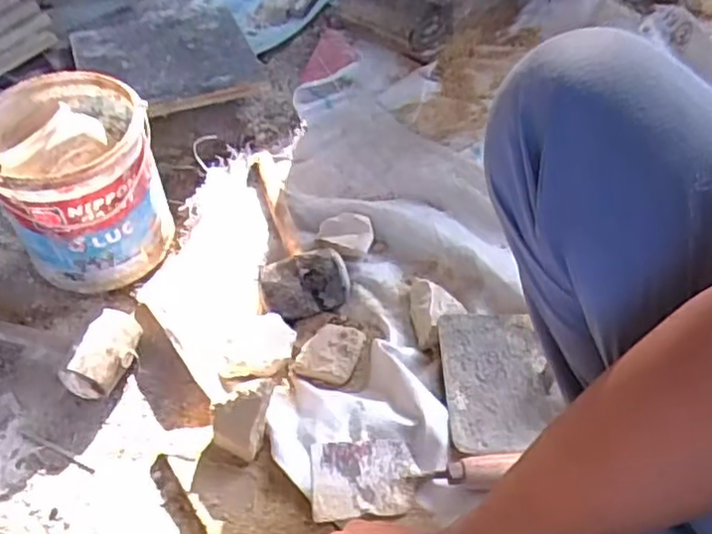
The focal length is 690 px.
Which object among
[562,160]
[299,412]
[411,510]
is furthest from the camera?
[299,412]

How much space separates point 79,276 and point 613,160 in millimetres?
625

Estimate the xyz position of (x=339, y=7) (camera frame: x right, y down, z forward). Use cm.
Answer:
(-2.7, -42.1, 112.3)

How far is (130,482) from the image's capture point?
68.9 cm

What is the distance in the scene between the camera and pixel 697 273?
0.390 m

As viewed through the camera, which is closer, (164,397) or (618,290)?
(618,290)

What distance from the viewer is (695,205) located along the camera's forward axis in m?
0.379

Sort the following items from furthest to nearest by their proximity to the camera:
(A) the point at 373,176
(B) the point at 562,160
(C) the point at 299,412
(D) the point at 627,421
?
(A) the point at 373,176, (C) the point at 299,412, (B) the point at 562,160, (D) the point at 627,421

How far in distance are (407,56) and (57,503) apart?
80.7 centimetres

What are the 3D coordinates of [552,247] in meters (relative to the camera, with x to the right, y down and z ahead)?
(0.116, -0.011, 0.406)

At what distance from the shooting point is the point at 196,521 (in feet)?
2.170

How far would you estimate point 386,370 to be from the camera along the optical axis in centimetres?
74.2

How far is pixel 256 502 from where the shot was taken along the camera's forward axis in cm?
64.5

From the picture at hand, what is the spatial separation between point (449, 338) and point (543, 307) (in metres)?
0.307

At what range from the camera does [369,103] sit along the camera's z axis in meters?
1.044

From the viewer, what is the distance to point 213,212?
856mm

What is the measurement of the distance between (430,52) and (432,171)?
0.988ft

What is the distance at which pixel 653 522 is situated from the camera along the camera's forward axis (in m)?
0.369

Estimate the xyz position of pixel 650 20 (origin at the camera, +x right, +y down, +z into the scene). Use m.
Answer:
(0.482, -0.403, 1.131)

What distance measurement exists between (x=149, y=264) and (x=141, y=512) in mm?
303

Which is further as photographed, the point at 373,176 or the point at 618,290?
the point at 373,176

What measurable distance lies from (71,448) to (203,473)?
15.6cm

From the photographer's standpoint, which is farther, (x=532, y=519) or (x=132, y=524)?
(x=132, y=524)
